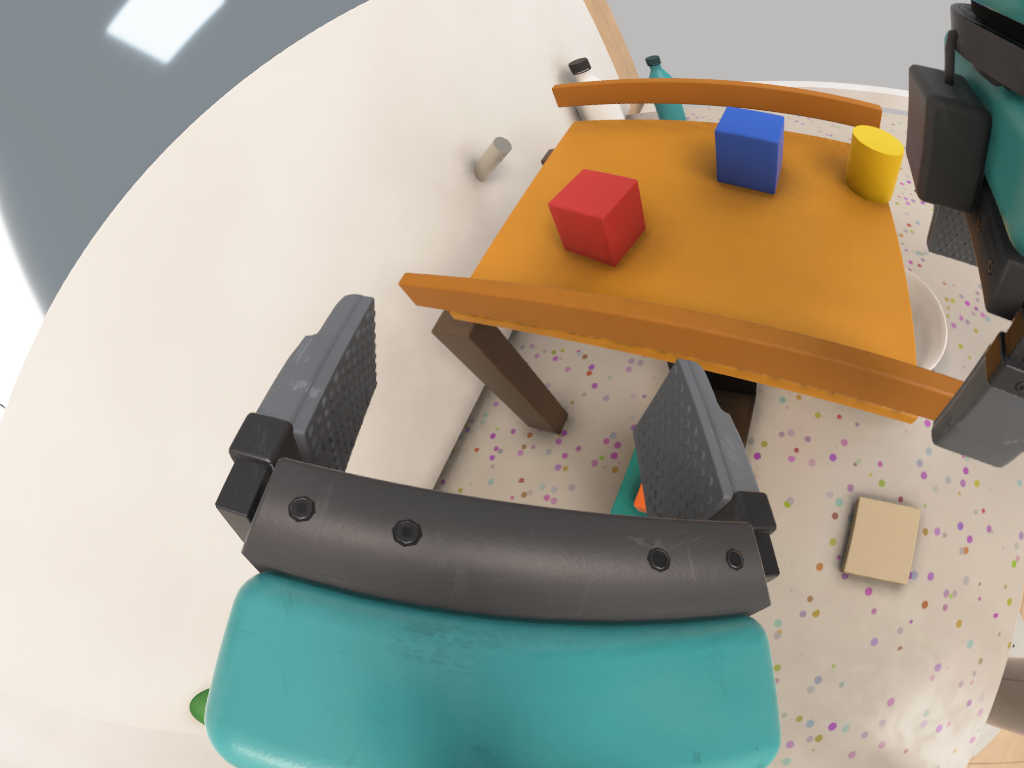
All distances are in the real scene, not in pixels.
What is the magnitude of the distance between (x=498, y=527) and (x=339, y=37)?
0.494m

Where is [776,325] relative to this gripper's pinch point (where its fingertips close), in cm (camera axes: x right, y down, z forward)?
(16.1, -3.2, 8.3)

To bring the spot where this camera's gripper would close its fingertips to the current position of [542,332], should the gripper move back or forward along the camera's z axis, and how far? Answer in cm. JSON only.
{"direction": "forward", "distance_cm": 14.9}

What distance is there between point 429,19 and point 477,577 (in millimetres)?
602

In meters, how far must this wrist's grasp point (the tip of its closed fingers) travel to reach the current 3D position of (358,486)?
0.077

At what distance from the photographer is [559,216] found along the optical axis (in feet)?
0.885

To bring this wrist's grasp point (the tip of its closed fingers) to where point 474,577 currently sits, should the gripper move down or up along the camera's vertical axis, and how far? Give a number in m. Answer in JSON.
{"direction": "down", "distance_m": 0.033}

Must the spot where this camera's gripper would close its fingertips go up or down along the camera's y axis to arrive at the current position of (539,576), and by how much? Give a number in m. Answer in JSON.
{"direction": "down", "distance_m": 0.034}

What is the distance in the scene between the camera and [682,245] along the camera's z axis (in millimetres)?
268

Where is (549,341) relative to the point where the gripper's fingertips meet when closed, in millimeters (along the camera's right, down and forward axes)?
(52, -57, 455)

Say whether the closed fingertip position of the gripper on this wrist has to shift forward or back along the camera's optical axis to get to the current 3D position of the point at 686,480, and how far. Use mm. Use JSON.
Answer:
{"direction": "back", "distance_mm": 27}

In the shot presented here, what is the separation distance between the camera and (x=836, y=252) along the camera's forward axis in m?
0.217

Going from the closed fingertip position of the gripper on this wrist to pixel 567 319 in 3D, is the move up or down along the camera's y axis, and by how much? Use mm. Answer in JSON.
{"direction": "up", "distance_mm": 33}

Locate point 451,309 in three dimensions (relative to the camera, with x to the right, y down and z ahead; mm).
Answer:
(-43, -53, 283)

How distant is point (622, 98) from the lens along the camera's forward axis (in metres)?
0.356

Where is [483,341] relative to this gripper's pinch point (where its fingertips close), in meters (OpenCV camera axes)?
(-0.028, -0.034, 0.230)

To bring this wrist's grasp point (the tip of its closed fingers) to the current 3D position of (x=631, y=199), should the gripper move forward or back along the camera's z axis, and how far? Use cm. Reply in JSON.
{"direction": "forward", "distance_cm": 12.3}

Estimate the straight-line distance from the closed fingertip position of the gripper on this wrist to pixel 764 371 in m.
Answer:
0.137

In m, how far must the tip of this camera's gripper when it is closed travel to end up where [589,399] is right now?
0.386
